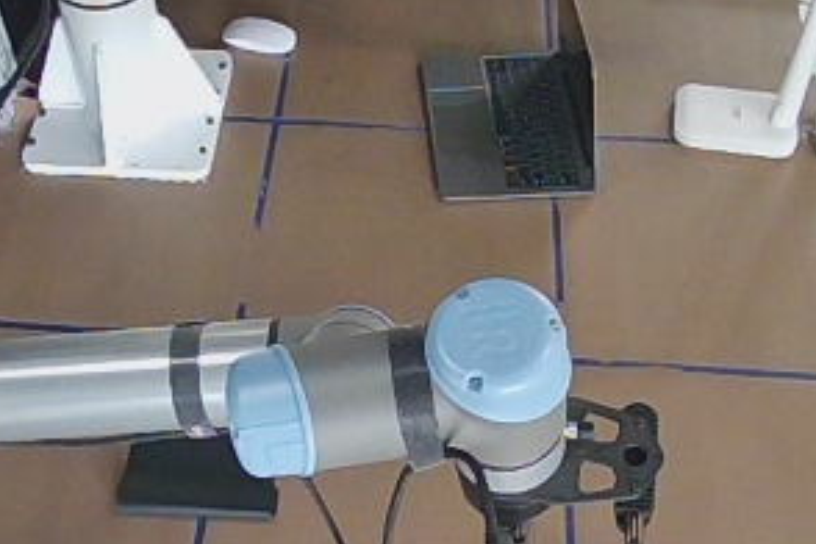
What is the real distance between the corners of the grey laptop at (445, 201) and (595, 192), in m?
0.205
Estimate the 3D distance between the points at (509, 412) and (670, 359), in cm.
75.2
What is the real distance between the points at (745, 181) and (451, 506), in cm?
66.0
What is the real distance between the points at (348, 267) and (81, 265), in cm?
34.4
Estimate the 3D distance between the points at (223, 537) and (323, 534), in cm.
10.7
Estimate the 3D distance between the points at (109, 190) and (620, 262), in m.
0.693
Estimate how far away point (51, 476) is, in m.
1.150
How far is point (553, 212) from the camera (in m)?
1.381
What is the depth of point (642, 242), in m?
1.351
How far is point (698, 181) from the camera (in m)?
1.415
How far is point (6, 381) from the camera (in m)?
0.710
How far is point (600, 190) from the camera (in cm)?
139.9
